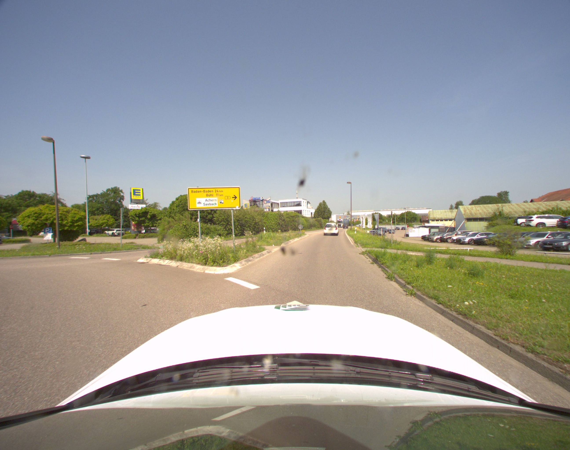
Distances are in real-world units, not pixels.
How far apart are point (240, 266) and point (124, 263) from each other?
5989 millimetres

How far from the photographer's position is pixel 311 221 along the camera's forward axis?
55.2 meters

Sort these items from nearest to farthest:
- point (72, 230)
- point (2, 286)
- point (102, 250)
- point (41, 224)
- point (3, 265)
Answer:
point (2, 286)
point (3, 265)
point (102, 250)
point (41, 224)
point (72, 230)

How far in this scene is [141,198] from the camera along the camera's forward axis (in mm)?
36563

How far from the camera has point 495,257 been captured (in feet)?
34.4

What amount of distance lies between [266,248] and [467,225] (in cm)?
5437

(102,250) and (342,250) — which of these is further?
(102,250)

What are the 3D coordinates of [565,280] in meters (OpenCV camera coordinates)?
(7.99, 1.62, 6.16)

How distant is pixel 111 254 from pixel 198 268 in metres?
9.51

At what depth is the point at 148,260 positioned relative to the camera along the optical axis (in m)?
10.3

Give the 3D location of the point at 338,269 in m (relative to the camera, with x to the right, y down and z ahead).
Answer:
(1.64, 1.49, 7.08)

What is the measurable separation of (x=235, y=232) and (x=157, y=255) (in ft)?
46.7

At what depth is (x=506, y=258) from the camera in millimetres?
10095

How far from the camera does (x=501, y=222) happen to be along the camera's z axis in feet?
109

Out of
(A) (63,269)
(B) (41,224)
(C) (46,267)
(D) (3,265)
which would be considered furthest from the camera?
(B) (41,224)

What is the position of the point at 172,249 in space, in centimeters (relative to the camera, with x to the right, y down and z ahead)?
(-569, 122, 1043)

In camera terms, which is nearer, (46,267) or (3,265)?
(46,267)

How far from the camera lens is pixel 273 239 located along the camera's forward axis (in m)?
16.3

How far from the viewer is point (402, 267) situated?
20.5 feet

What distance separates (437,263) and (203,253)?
8.72 meters

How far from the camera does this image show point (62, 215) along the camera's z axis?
72.2 feet

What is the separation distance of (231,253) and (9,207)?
86397 millimetres

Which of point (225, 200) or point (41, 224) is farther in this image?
point (41, 224)
